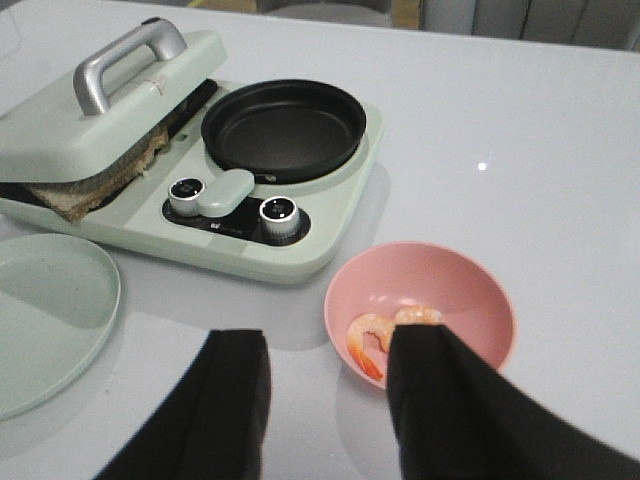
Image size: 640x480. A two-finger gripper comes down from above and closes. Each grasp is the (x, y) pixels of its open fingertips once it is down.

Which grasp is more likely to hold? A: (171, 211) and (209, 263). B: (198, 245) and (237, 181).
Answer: B

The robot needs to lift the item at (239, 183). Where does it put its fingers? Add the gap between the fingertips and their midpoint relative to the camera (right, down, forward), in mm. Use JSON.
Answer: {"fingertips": [[188, 240], [273, 192]], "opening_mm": 85, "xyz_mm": [-70, -11, 406]}

